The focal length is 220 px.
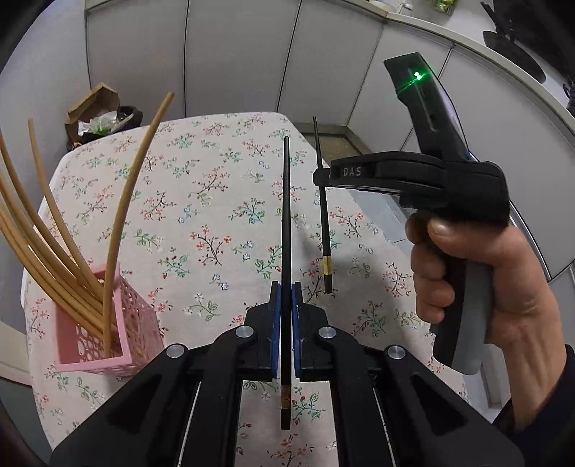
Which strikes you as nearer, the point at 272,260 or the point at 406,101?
the point at 406,101

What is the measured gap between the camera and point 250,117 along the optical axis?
0.46 meters

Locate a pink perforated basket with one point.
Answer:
[108,334]

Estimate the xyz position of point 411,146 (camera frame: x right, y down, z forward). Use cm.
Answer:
(48.6, -35.0, 72.4)

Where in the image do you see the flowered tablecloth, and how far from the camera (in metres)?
[201,201], 0.299 metres

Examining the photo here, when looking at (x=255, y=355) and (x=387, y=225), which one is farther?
(x=387, y=225)

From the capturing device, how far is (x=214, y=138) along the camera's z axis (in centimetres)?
38.7

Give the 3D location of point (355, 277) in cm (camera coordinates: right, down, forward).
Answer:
(8.8, 5.5, 27.5)

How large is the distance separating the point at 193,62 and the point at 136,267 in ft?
2.54

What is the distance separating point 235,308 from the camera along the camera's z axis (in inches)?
8.92

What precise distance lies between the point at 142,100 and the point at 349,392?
3.229 ft

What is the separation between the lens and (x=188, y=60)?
55.7cm

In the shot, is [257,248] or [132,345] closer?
[132,345]

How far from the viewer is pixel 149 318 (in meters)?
0.18

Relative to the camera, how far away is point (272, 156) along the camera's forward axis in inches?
15.22

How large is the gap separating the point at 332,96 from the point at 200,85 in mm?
596

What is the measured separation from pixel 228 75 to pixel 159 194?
26.49 inches

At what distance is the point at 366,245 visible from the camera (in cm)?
31.0

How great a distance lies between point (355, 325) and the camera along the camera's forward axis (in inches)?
9.31

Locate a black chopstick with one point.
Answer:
[286, 223]
